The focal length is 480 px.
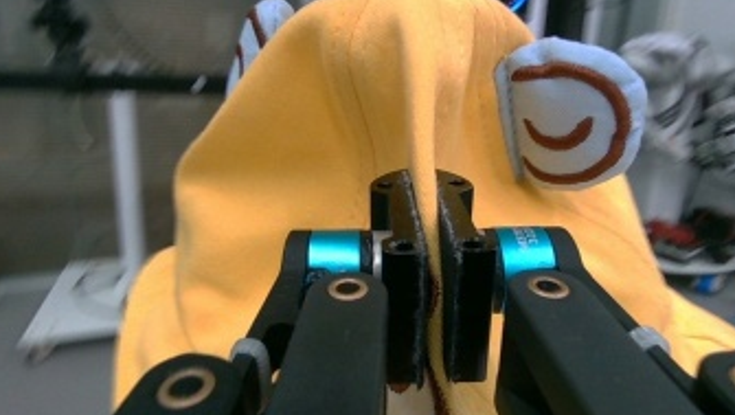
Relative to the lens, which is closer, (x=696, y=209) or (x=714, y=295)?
(x=714, y=295)

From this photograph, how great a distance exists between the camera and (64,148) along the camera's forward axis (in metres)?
2.05

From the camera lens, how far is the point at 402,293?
8.4 cm

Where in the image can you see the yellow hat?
[365, 130]

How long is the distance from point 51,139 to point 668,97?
3.04 meters

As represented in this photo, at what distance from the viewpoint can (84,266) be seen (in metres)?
2.26

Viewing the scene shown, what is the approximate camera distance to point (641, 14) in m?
3.04

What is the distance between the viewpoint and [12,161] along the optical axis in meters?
1.99

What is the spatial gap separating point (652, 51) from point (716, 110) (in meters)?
0.48

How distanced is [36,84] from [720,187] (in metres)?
3.48

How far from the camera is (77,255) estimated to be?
223.0 centimetres

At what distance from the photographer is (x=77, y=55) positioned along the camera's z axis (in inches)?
36.58

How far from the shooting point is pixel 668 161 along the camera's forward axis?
99.89 inches

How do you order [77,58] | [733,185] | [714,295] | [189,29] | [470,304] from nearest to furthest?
1. [470,304]
2. [77,58]
3. [189,29]
4. [714,295]
5. [733,185]

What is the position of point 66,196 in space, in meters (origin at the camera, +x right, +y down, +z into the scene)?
(-1.341, -0.050, 2.118)

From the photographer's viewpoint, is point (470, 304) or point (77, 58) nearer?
point (470, 304)

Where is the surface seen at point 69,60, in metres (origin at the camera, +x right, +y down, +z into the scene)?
(-0.586, -0.289, 0.920)

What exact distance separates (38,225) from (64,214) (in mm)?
113
